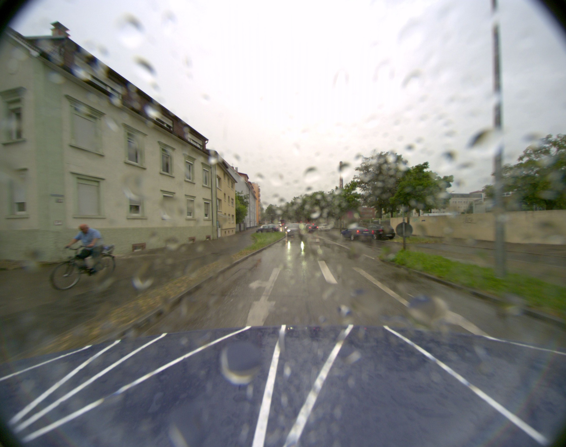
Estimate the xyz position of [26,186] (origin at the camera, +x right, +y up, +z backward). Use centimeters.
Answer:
(-1142, 176, -882)

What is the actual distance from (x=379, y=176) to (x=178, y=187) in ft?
97.5

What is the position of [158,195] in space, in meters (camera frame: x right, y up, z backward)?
(-9.11, 2.16, -14.38)

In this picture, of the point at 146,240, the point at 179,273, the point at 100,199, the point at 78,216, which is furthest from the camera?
the point at 146,240

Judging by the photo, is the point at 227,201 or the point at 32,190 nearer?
the point at 32,190

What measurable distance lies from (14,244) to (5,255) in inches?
31.9

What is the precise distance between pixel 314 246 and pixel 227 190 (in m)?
18.3

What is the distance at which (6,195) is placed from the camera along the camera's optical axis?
9.15m

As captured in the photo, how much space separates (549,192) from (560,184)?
0.57 m

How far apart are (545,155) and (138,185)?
2637cm

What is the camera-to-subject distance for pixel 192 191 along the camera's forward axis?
1818 centimetres

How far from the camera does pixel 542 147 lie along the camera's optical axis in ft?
43.9

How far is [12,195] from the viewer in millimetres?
9178

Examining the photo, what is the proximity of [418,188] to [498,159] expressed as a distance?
11.7 meters

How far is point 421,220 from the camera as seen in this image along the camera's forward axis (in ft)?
62.9

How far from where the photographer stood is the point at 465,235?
14875 millimetres

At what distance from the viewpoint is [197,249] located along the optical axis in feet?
45.0

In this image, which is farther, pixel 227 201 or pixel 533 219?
pixel 227 201

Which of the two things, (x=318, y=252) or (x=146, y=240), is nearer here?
(x=318, y=252)

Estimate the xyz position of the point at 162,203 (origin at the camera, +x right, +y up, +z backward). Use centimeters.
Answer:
(-901, 160, -1471)

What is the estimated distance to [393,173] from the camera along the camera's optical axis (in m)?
29.4

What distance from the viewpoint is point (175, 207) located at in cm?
1606

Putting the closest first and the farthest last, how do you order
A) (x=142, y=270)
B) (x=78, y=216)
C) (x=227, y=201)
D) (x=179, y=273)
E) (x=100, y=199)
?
(x=179, y=273), (x=142, y=270), (x=78, y=216), (x=100, y=199), (x=227, y=201)
